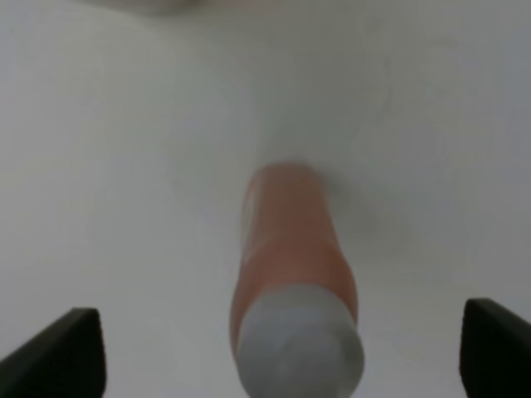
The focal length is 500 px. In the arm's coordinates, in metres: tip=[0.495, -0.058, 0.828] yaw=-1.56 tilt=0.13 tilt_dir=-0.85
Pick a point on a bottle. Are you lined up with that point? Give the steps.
Bottle: at (291, 249)
Where the gripper would land: (284, 330)
Error right in the image ≈ 0.003 m
Error up in the image ≈ 0.016 m
Image right, in the arm's axes = (cos(yaw), sin(yaw)) = (cos(-1.56), sin(-1.56)) = (0.011, -1.000)
Image up, in the arm's axes = (-sin(yaw), cos(yaw)) = (1.000, 0.011)
Move = error right × image right + error up × image up = 0.003 × (0.011, -1.000) + 0.016 × (1.000, 0.011) = (0.016, -0.003) m
Target = tip + move = (0.495, -0.058) + (0.016, -0.003) = (0.511, -0.061) m
Length of the move = √(0.016² + (-0.003)²) = 0.016 m
Lined up (within 0.02 m)? 0.016 < 0.02, so yes
